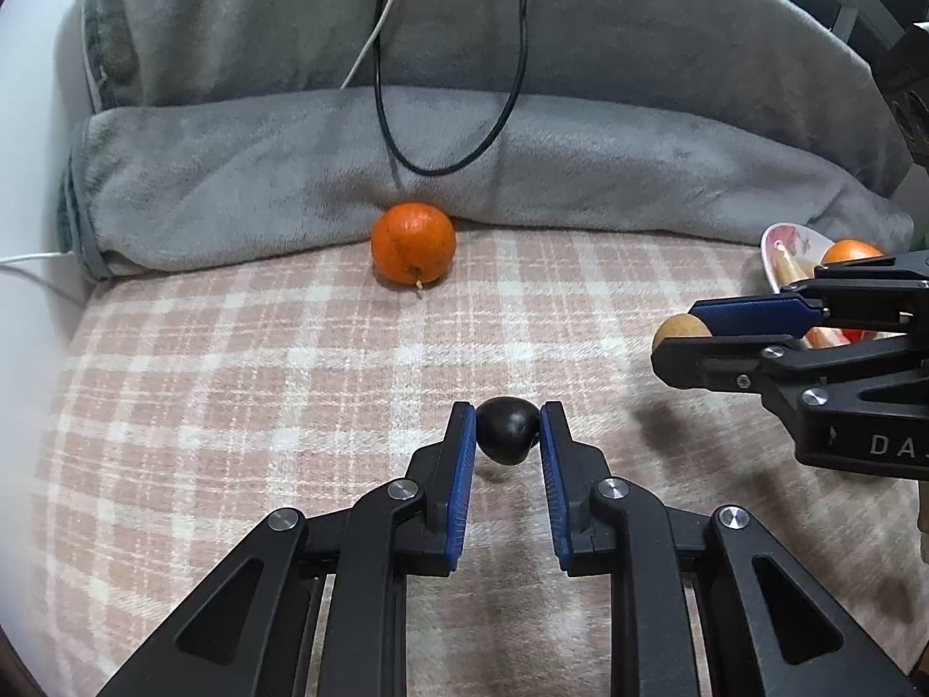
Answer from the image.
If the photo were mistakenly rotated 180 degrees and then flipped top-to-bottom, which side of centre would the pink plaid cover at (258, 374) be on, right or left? right
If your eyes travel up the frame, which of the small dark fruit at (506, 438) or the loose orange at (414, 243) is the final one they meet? the loose orange
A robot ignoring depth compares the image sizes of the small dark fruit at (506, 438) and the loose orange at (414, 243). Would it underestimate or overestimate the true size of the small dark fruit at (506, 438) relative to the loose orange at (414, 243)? overestimate
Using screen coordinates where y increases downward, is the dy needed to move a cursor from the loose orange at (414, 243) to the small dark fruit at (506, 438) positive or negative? positive
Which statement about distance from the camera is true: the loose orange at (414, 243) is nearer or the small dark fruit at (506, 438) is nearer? the small dark fruit is nearer
